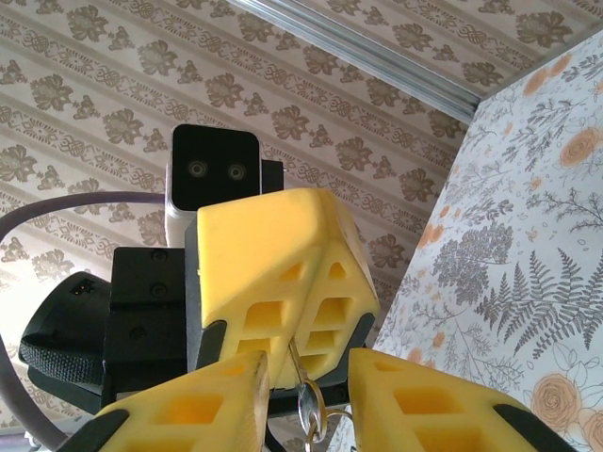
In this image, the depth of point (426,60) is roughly 26.1 inches.
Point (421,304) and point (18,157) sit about 28.5 inches from each other.
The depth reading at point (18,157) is 25.5 inches.
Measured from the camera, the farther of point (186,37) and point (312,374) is point (186,37).
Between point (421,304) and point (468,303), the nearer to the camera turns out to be point (468,303).
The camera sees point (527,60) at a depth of 21.8 inches.
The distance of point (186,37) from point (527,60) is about 22.9 inches.
